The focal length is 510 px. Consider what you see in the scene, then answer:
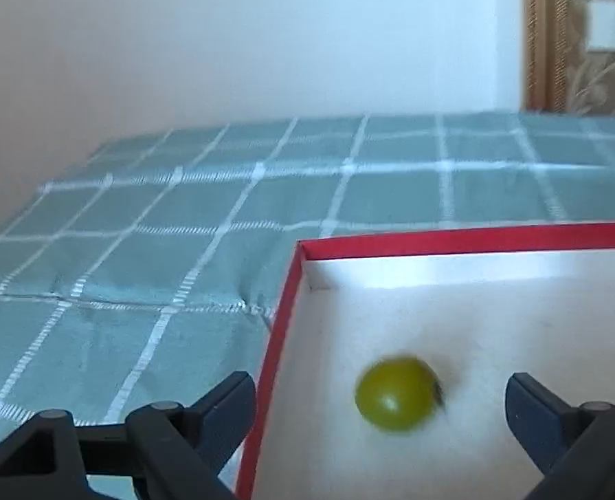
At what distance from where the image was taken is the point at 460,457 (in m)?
0.20

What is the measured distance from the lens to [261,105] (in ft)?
2.73

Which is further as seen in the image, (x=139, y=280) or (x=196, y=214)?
(x=196, y=214)

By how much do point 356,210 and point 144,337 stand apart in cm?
19.4

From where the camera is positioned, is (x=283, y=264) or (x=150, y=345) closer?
(x=150, y=345)

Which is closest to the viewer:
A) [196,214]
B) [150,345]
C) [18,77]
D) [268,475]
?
[268,475]

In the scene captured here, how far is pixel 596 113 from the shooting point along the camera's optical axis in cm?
77.9

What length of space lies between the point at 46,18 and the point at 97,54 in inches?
4.78

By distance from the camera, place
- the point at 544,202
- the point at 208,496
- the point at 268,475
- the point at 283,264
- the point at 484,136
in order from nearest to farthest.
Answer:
the point at 208,496 < the point at 268,475 < the point at 283,264 < the point at 544,202 < the point at 484,136

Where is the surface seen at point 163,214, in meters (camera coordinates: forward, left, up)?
(0.448, 0.130, 0.031)

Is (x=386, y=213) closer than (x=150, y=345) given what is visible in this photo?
No

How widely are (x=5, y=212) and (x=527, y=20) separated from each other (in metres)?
1.00

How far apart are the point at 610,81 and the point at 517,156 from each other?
1.556ft

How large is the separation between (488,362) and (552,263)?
0.292ft

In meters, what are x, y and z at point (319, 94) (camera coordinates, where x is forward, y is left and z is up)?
(0.830, -0.016, 0.259)

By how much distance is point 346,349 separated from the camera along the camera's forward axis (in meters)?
0.27

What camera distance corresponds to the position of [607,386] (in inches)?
8.41

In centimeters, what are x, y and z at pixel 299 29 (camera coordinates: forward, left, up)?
(77.6, 2.0, 35.4)

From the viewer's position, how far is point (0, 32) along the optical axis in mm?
724

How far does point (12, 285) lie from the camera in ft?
1.24

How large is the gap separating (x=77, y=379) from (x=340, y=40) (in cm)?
68.3

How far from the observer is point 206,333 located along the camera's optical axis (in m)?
0.30

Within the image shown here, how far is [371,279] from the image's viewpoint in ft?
1.01
